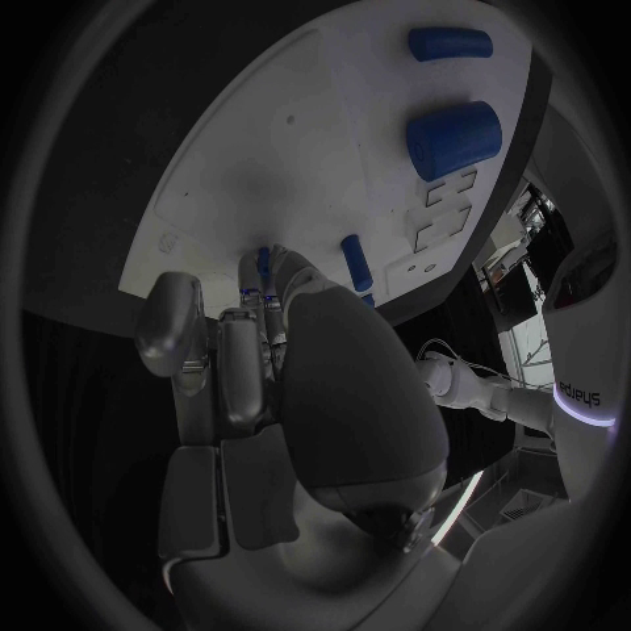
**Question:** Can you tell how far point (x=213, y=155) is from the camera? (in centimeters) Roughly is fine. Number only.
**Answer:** 6

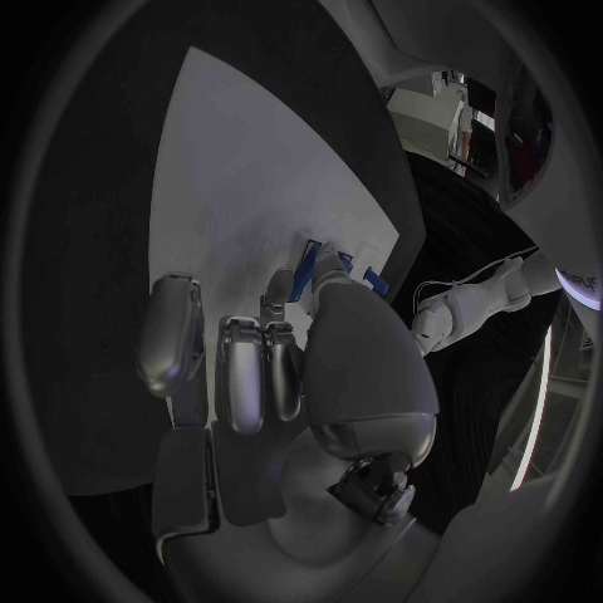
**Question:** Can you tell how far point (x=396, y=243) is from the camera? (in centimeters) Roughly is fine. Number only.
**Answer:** 34

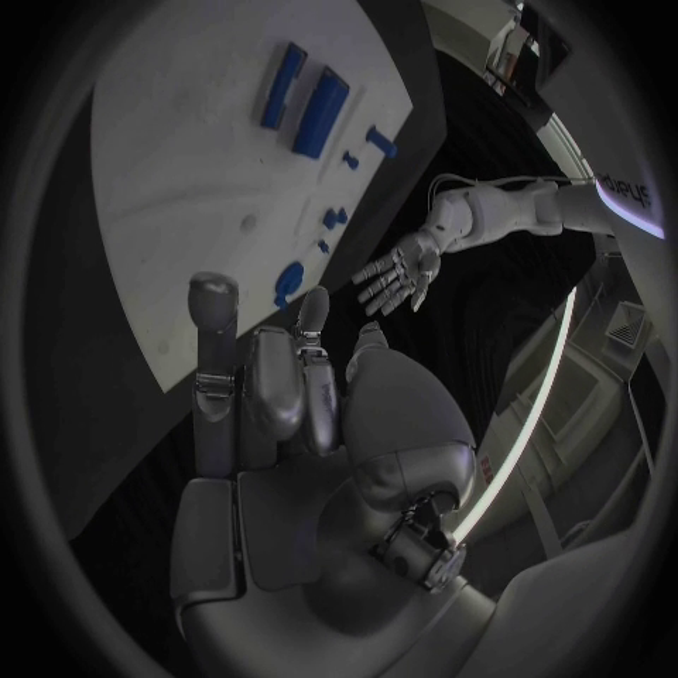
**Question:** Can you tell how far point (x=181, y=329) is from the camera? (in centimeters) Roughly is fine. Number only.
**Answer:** 18

